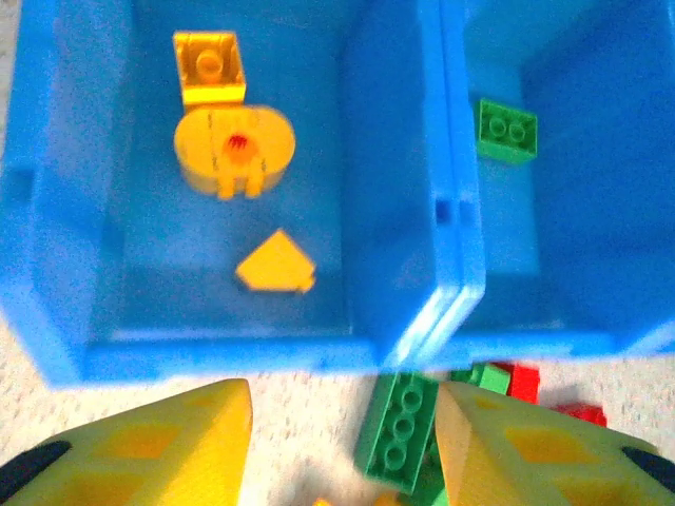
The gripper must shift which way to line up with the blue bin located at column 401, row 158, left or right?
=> right
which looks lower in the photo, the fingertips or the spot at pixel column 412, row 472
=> the spot at pixel column 412, row 472
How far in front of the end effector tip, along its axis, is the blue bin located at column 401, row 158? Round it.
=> 12 cm
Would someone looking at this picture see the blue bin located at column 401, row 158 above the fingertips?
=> yes
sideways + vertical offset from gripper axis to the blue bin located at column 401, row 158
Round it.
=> right: 3 cm, up: 3 cm
